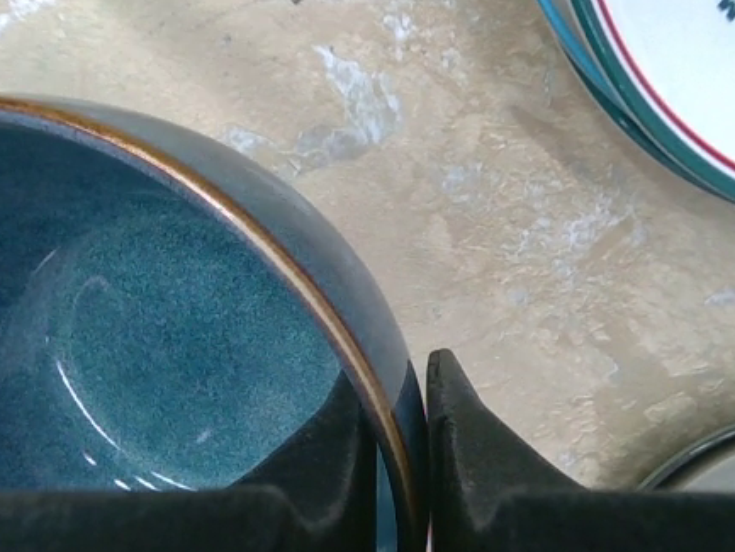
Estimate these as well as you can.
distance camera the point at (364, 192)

20.6 centimeters

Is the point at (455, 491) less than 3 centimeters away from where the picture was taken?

Nope

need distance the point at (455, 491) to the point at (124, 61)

17.3 centimeters

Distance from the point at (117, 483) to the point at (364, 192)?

10.8 centimeters

